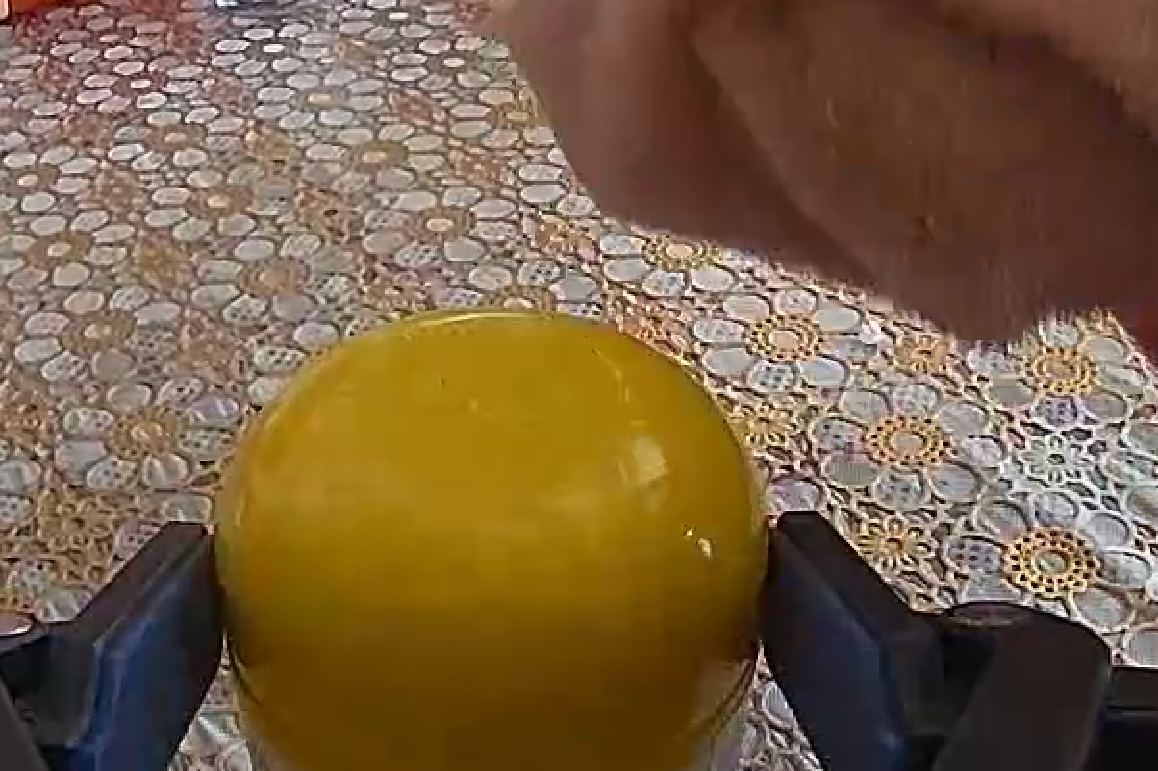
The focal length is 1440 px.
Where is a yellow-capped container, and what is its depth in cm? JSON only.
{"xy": [491, 581], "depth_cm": 11.0}
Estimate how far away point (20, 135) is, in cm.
45.3
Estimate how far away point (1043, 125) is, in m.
0.160
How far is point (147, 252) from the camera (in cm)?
38.8
